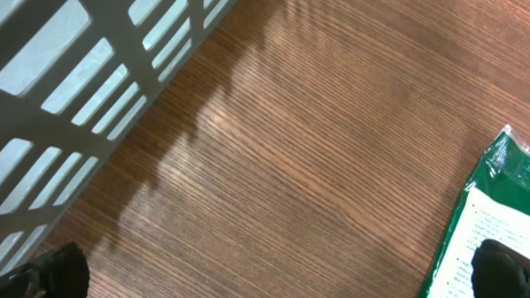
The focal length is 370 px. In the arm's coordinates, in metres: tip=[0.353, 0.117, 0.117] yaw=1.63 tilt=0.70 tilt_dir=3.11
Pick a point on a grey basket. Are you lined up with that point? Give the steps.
Grey basket: at (37, 99)
Spot straight below the gripper: (261, 240)
Error right in the image ≈ -0.065 m
Error up in the image ≈ 0.040 m
Image right, in the arm's axes = (cos(yaw), sin(yaw)) = (cos(1.63), sin(1.63)) = (-0.059, 0.998)
Image up, in the arm's axes = (-sin(yaw), cos(yaw)) = (-0.998, -0.059)
Move = error right × image right + error up × image up = -0.065 × (-0.059, 0.998) + 0.040 × (-0.998, -0.059) = (-0.036, -0.067) m
Goal = tip + move = (0.353, 0.117) + (-0.036, -0.067) = (0.317, 0.050) m
Length of the move = √((-0.036)² + (-0.067)²) = 0.076 m
Lined up (within 0.02 m)? 0.076 ≥ 0.02, so no
